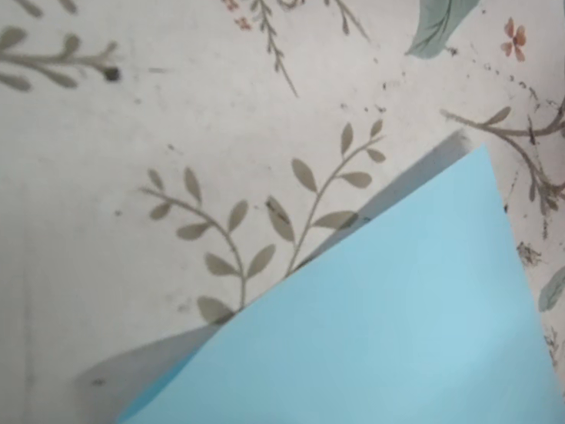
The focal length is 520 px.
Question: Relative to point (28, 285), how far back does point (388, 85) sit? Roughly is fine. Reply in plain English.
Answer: 35 millimeters farther.

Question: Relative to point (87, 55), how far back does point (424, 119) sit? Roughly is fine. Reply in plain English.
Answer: 32 millimeters farther.

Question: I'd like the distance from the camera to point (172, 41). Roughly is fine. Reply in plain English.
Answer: It's about 91 millimeters away.

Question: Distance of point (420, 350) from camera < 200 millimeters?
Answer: yes

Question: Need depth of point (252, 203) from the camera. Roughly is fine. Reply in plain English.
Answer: The camera is 94 millimeters from point (252, 203).

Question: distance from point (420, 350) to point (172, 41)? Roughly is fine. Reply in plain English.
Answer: Estimated: 74 millimeters.

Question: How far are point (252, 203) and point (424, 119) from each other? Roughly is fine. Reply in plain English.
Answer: 47 millimeters or so.

